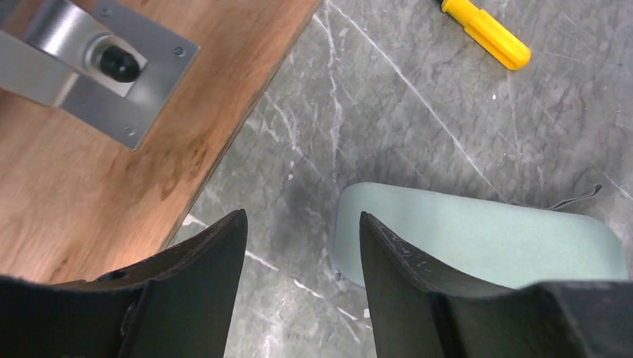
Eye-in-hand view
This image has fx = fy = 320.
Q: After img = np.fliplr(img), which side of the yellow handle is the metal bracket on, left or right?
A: right
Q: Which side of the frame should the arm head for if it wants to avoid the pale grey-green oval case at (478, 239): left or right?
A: left
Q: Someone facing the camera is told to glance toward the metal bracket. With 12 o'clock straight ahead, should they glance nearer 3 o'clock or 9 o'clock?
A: 3 o'clock
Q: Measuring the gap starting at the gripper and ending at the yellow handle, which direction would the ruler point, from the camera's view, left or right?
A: right
